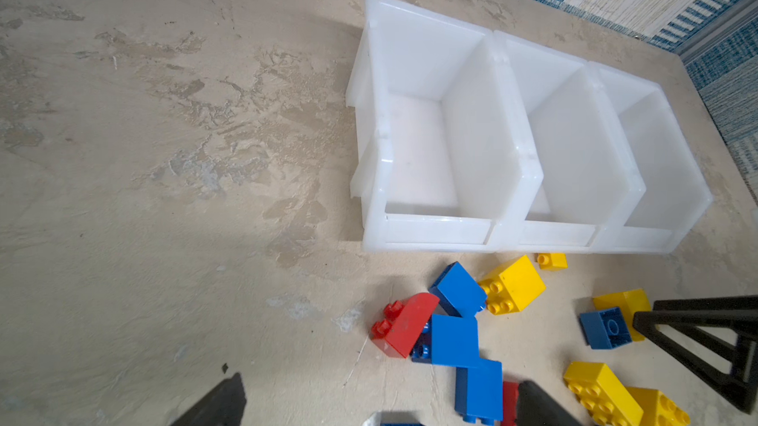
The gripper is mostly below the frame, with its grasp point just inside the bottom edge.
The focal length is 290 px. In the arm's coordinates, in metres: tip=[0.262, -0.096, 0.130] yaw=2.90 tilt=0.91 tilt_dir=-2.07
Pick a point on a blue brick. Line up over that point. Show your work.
Blue brick: at (455, 287)
Where the gripper would land: (324, 383)
Gap right in the image ≈ 0.101 m
Gap up in the image ≈ 0.065 m
Image right, in the arm's axes = (cos(yaw), sin(yaw)) = (cos(2.90), sin(2.90)) = (-0.971, 0.239)
Image up, in the arm's axes = (-sin(yaw), cos(yaw)) = (-0.239, -0.971)
Move = gap right × image right + gap up × image up = 0.101 × (-0.971, 0.239) + 0.065 × (-0.239, -0.971) = (-0.114, -0.039) m
Target = tip + move = (0.262, -0.096) + (-0.114, -0.039) = (0.148, -0.135) m
Distance to move = √((-0.114)² + (-0.039)²) = 0.120 m
Lined up before the move (within 0.02 m)? 0.120 ≥ 0.02, so no
